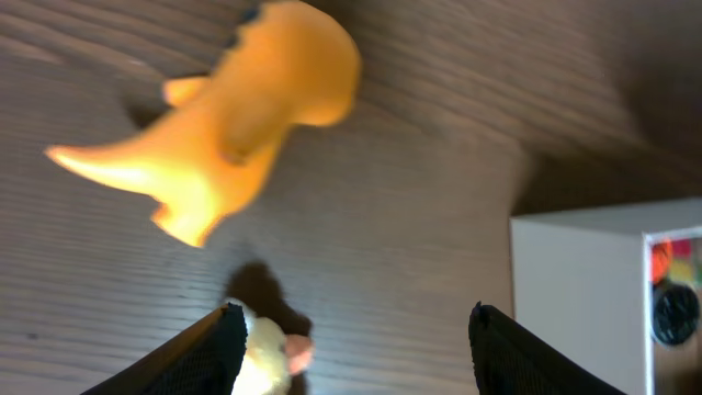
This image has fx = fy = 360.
Query: is the gripper right of the orange toy at <281, 82>
(1) No
(2) Yes
Result: 2
Query: In the wrist camera, up or down from the end effector centerline, how far is the orange toy at <281, 82>?
(1) up by 4.7cm
(2) down by 4.7cm
Result: 1
Query: 6cm forward along the gripper axis — would that still leave it short of the orange toy at <281, 82>?
(1) No
(2) Yes
Result: 2
